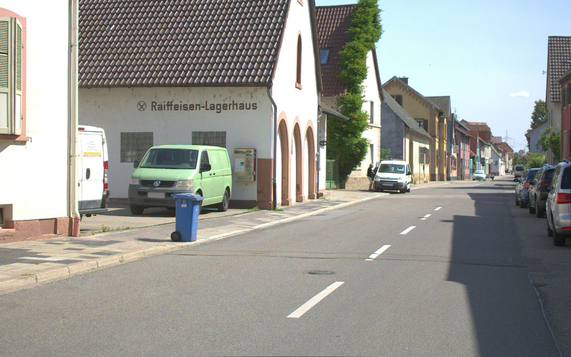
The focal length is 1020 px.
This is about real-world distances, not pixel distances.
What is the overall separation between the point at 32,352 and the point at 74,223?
10.5 m

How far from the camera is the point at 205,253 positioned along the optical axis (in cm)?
1756

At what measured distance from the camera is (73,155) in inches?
730

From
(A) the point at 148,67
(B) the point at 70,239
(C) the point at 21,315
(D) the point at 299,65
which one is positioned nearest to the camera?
(C) the point at 21,315

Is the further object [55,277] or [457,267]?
[457,267]

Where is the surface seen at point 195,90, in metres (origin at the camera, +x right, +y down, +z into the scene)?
(-2.89, -2.73, 33.36)

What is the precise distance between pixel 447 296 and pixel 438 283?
136 centimetres

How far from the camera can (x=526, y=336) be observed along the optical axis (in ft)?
30.5

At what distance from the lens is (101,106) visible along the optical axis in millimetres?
34567

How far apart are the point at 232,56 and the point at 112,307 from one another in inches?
904

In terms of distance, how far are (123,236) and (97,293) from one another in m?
7.73

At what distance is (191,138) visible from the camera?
33.4 meters

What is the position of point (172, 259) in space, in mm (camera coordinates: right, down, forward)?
(-1761, 1334, 16160)

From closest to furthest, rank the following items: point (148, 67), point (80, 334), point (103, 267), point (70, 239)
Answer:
1. point (80, 334)
2. point (103, 267)
3. point (70, 239)
4. point (148, 67)

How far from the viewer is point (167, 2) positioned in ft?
120

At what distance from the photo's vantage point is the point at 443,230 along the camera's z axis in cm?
2366

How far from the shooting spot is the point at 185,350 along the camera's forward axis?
8250 mm

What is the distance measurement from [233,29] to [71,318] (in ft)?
82.9

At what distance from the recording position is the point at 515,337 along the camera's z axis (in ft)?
30.3

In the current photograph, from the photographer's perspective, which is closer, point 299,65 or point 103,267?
point 103,267

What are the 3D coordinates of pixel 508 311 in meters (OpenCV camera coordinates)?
(2.39, 1.45, 10.85)

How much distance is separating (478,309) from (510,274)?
413 cm

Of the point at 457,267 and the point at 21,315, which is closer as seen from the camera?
the point at 21,315
